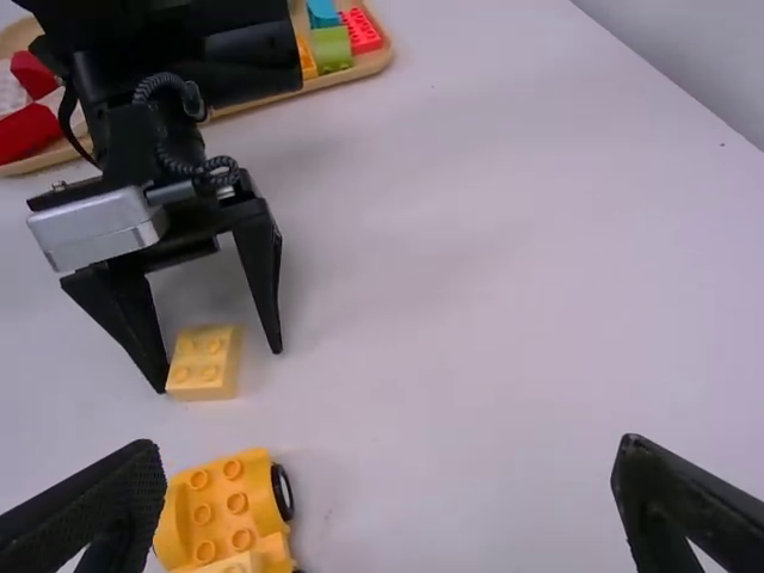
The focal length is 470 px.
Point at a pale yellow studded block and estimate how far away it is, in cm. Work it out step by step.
Pixel: (208, 351)
Opposite edges: (200, 400), (209, 326)
Apparent size = sqrt((209 - 200)^2 + (400 - 326)^2) = 75 px
Real size ≈ 4.2 cm
Depth = focal length * real size / apparent size = 470 * 4.2 / 75 = 26.3 cm
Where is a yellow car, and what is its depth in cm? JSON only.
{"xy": [229, 507], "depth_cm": 21.5}
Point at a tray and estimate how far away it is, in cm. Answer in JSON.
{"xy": [22, 30], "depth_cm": 50.1}
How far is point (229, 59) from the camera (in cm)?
23.8
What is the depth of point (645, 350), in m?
0.267
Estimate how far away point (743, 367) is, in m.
0.257
